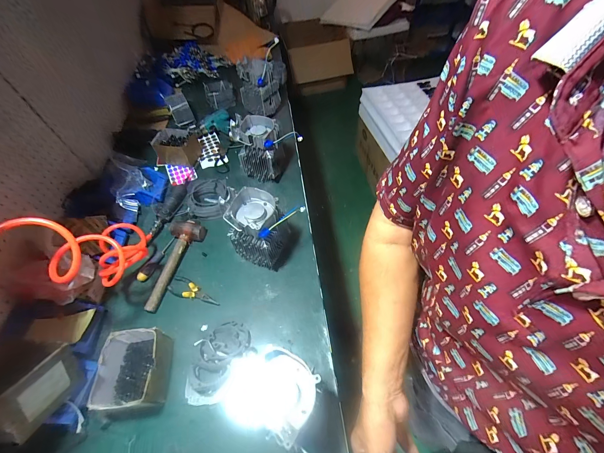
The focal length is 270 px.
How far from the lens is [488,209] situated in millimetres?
200

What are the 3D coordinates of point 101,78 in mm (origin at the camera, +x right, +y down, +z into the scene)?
(-771, -570, 1034)

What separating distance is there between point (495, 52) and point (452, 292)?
19.3 cm

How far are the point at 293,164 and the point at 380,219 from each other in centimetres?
71.3

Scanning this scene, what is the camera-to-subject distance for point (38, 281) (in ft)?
1.955

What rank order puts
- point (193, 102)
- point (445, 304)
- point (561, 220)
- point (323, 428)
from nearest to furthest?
1. point (561, 220)
2. point (445, 304)
3. point (323, 428)
4. point (193, 102)

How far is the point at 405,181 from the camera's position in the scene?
30.9 centimetres

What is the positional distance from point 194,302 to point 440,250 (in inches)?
25.56

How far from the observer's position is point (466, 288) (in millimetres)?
226

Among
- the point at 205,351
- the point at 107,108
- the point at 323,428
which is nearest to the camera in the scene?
the point at 323,428

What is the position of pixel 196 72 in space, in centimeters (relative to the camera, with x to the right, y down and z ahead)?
(-51.9, -75.4, 131.6)

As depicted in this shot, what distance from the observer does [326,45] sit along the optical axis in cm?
225.1

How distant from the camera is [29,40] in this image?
75.8cm

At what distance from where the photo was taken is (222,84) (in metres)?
1.211

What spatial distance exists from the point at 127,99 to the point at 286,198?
0.851 metres

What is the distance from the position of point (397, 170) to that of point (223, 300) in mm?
581

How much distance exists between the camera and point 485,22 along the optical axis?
7.26 inches

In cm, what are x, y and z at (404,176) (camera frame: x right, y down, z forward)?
(11.8, -5.7, 30.8)

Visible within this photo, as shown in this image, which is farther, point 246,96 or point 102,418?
point 246,96

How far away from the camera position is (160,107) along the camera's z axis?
1185mm

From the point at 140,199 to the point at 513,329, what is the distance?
98.1cm

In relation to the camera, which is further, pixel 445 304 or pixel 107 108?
pixel 107 108

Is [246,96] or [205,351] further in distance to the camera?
[246,96]
